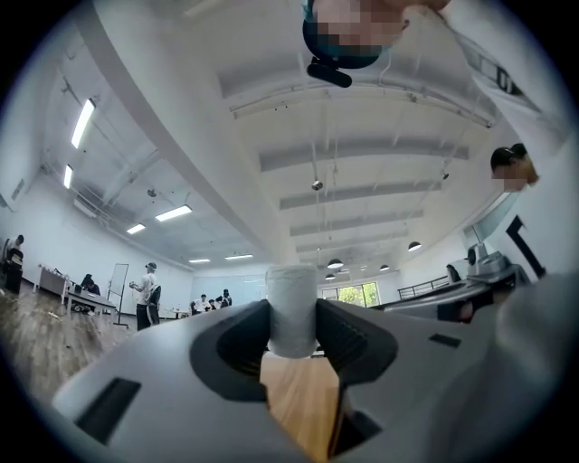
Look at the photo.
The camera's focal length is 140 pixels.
### the camera and the white beamed ceiling at pixel (362,153) more than 15 feet apart?
no

### What's farther from the viewpoint: pixel (302,152) or pixel (217,176)?
pixel (302,152)

### Estimate the depth separation of pixel (377,224) relative to pixel (180,193). In feet, please. Digits only.
5.9

### How far from pixel (217,176) is the white beamed ceiling at pixel (362,153)? In feet, please. Digits only.
8.4

### Pixel (286,224) farther than pixel (399,166) by? In feet, please. Digits only.
6.7

### Estimate how far from the lens pixel (295,198) is. In feet, please. Digits only.
12.2

